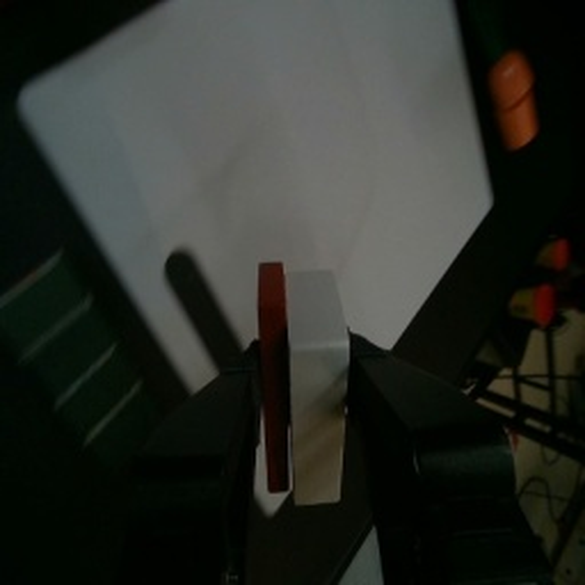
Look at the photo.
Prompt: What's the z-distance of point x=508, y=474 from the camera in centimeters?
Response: 7.2 cm

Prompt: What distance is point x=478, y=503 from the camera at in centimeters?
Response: 7.2 cm

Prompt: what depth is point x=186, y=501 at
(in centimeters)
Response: 6.9 cm

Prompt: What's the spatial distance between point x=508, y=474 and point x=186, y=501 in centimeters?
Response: 6.5 cm

